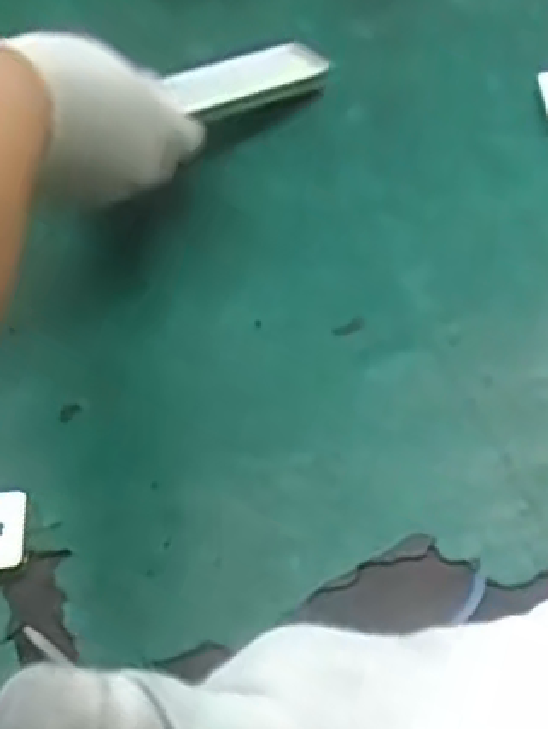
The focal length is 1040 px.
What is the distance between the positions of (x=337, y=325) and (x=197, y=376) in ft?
0.25

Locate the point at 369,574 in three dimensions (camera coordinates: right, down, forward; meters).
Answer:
(0.043, 0.094, 0.460)

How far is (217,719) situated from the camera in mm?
133

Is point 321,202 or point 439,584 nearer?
point 439,584

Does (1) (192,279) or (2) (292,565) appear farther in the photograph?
(1) (192,279)

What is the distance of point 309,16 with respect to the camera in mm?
653

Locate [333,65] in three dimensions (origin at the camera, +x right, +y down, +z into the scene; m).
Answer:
(0.037, -0.175, 0.630)

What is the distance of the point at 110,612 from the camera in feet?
1.52

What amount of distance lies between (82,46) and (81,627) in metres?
0.26

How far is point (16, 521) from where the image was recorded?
48.3 centimetres

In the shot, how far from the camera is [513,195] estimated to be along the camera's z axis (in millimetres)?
567

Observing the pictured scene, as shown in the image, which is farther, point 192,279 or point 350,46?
point 350,46

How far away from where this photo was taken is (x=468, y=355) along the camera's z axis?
0.53m

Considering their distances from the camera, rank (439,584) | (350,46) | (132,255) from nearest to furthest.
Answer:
(439,584) → (132,255) → (350,46)

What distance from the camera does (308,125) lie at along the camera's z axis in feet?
1.99

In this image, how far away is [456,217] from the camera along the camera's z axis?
1.863 feet

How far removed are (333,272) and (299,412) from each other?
0.285 ft

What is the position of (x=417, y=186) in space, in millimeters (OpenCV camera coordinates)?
(80, -98, 583)

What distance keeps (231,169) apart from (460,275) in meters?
0.14

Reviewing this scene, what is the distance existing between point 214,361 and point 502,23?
0.931 feet

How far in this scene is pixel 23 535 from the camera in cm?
48.2

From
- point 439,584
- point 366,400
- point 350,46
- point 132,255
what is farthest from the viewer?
point 350,46

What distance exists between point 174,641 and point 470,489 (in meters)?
0.15
